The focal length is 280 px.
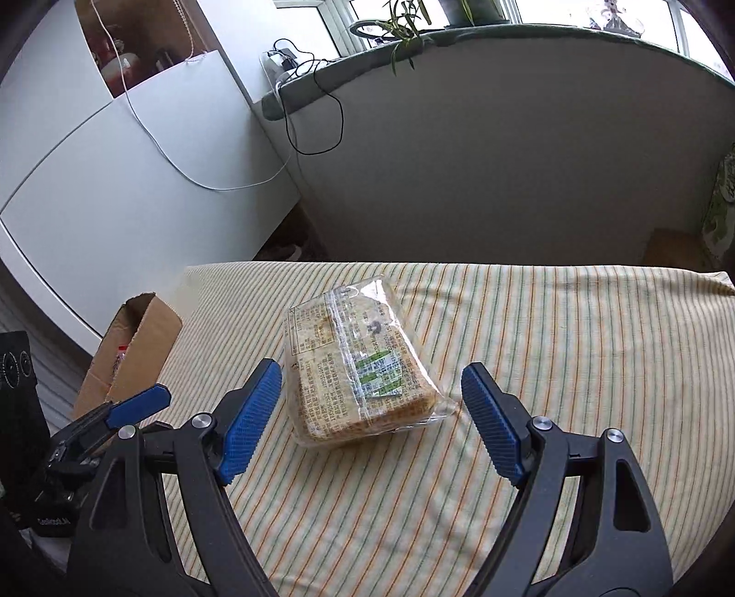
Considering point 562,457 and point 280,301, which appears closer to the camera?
point 562,457

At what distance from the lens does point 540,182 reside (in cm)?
46.6

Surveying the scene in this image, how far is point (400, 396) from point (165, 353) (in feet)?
1.111

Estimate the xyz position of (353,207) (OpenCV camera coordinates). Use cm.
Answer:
(-4.1, -21.8, 72.1)

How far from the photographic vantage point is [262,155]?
64.4 cm

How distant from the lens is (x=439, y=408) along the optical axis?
0.167 meters

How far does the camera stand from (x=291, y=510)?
5.78 inches

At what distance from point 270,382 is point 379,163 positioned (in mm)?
589

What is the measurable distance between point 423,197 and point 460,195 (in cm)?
8.6

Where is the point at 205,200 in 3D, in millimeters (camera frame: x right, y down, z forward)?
(-358, -196, 523)

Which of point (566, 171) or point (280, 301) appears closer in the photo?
point (280, 301)

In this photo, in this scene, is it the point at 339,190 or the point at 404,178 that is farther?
the point at 339,190

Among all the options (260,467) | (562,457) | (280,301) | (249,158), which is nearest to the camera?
(562,457)

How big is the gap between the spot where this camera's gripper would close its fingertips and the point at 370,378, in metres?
0.036

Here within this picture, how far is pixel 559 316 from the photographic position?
0.171 metres

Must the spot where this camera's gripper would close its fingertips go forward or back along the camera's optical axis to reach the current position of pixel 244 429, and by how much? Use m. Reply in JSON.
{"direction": "back", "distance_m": 0.054}

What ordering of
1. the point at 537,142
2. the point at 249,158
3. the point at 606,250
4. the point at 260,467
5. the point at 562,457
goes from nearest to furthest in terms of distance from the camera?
the point at 562,457, the point at 260,467, the point at 537,142, the point at 606,250, the point at 249,158

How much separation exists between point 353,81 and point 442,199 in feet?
1.070

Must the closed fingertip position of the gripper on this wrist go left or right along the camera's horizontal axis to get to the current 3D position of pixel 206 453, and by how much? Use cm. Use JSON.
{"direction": "left", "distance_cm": 4.6}

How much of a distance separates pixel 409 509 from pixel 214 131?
2.392 ft

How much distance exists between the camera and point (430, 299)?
0.739ft

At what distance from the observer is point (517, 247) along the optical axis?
0.609 metres

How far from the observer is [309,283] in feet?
0.965

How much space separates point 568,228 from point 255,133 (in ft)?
2.588

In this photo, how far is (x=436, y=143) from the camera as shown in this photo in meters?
0.501

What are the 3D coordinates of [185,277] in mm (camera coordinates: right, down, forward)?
(-338, -24, 445)

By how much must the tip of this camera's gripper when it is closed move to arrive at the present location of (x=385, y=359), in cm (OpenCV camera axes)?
(0.9, 0.6, 3.9)
